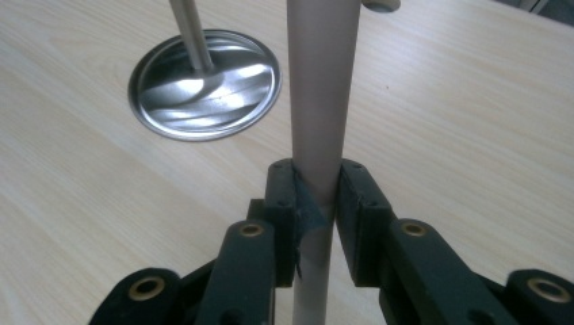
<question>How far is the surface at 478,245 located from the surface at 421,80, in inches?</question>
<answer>6.6</answer>
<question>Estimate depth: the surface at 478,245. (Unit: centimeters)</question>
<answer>22.0</answer>
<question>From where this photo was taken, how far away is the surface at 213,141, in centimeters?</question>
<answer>26.0</answer>
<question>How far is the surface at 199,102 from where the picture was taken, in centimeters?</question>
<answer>27.4</answer>
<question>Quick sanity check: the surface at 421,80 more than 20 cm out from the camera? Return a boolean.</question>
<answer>true</answer>
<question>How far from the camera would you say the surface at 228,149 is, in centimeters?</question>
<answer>25.7</answer>
